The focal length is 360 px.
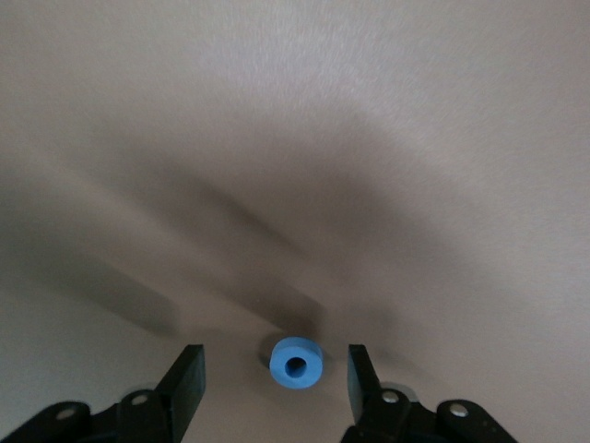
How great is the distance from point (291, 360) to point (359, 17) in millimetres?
153

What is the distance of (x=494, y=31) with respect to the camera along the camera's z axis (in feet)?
0.436

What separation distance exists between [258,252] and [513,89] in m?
0.123

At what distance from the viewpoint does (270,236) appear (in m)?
0.159

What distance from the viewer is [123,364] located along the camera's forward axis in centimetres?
18.1

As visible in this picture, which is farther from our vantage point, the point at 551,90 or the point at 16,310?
the point at 16,310

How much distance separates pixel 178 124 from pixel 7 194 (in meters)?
0.084

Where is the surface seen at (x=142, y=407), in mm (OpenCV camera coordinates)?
(-47, 55, 107)

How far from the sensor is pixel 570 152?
0.476 feet

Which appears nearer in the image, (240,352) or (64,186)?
(64,186)

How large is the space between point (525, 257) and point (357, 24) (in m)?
0.123

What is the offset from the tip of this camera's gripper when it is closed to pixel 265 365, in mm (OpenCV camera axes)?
(-6, 8, 15)

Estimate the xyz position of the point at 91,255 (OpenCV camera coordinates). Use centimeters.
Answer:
(-9.5, 1.4, 16.3)

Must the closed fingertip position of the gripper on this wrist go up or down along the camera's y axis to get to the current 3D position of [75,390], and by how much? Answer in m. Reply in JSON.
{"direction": "down", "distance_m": 0.025}

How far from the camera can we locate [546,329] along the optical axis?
6.66 inches

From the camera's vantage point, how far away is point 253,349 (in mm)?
176

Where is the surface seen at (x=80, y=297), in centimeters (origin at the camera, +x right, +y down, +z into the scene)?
(-10.4, 3.5, 17.0)

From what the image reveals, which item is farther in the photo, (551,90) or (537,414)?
(537,414)

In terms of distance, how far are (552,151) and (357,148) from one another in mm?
80

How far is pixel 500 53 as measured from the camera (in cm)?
13.5

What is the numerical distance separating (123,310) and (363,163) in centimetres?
13.2

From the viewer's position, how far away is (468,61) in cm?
13.6

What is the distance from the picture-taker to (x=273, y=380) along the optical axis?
0.596ft

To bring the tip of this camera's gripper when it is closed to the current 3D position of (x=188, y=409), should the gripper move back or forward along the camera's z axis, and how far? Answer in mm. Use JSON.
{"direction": "back", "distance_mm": 29}

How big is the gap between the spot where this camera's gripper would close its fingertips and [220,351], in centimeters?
3.1
